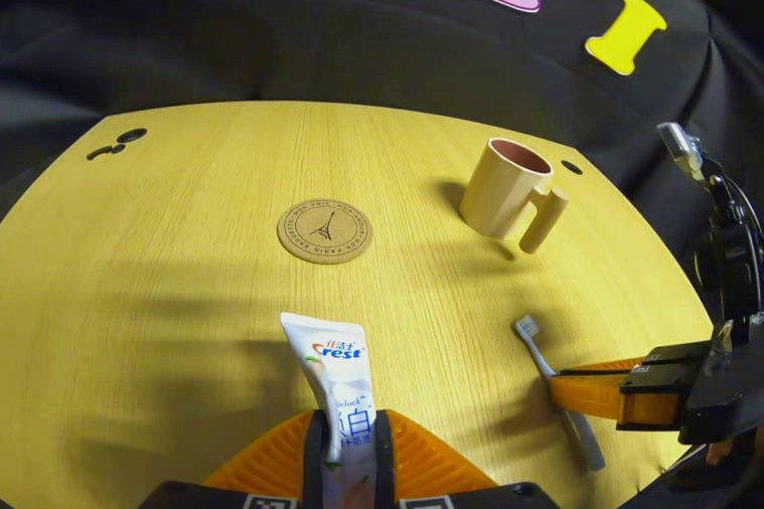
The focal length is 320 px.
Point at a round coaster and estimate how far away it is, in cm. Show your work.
Location: (325, 227)
Endpoints: (278, 231), (370, 231)
Apparent size = 370 - 278 = 92 px
Real size ~ 9.1 cm
Depth = focal length * real size / apparent size = 320 * 9.1 / 92 = 31.7 cm
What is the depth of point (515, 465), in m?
0.187
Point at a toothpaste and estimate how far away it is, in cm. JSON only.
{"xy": [329, 345], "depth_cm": 13.9}
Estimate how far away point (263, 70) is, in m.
0.426
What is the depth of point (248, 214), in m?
0.309
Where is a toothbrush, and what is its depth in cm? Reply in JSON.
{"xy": [526, 325], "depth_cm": 26.9}
